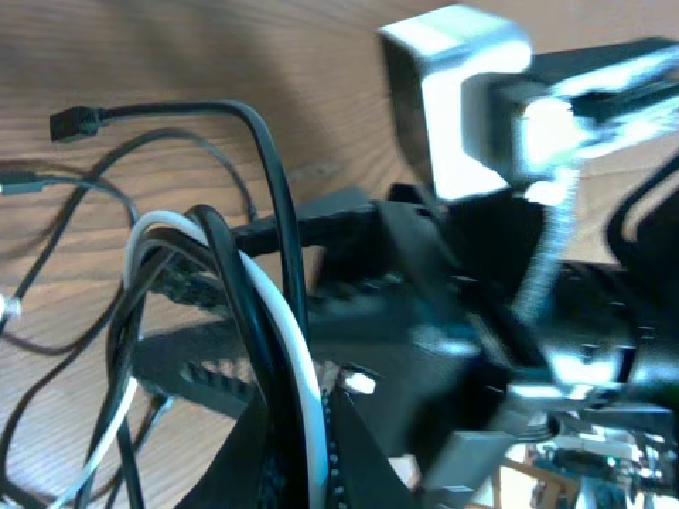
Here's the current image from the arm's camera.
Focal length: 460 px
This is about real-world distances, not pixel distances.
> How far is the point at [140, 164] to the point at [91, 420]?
roughly 18 cm
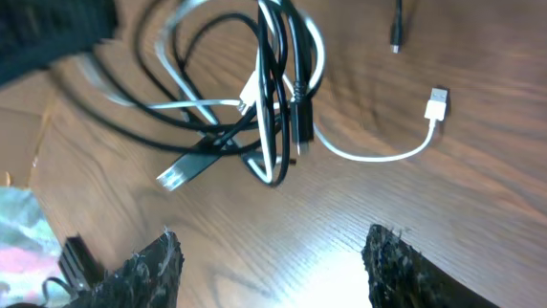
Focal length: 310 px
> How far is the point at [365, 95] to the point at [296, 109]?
roughly 17 cm
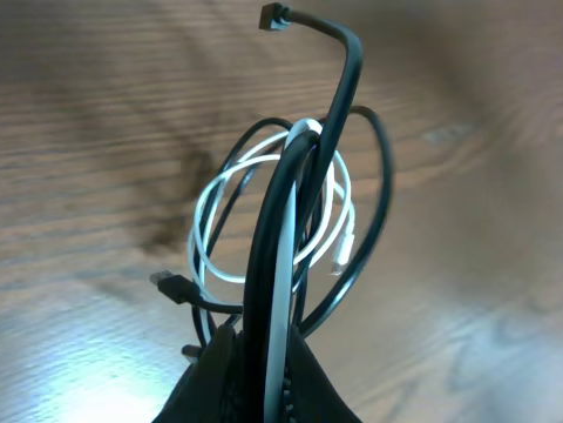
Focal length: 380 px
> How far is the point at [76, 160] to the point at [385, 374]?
roughly 31 cm
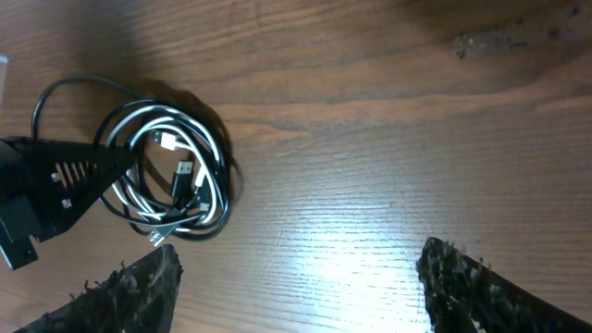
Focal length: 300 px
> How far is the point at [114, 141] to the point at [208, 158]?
roughly 10 cm
